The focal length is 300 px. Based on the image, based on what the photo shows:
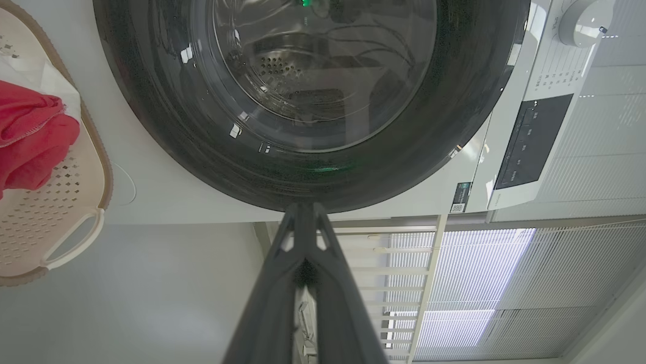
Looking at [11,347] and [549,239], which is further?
[549,239]

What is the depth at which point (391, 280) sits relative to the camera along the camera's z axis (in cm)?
202.0

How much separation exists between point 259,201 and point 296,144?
11.0 centimetres

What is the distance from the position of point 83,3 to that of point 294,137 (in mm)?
338

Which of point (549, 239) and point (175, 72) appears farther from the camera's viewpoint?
point (549, 239)

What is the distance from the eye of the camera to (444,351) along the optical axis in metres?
2.548

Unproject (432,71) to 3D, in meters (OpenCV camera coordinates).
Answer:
(0.145, -0.145, 0.400)

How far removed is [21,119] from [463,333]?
287.2cm

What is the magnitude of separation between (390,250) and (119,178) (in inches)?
63.61

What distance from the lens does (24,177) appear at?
355 millimetres

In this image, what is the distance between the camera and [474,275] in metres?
2.050

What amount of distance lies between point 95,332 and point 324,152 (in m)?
0.613

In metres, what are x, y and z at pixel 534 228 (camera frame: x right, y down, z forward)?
(1.269, 0.281, 1.823)

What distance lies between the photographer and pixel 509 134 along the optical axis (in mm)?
449

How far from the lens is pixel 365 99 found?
44.8 cm

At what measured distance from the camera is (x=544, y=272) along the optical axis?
79.22 inches

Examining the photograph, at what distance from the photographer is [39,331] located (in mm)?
453

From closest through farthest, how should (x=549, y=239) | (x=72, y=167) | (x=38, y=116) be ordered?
(x=38, y=116) → (x=72, y=167) → (x=549, y=239)

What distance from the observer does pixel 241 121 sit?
45.9 centimetres

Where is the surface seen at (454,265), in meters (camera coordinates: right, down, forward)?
(0.865, 0.552, 1.999)

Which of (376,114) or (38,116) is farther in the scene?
(376,114)

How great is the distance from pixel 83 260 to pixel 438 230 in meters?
1.652

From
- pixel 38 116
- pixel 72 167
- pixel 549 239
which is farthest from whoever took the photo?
pixel 549 239
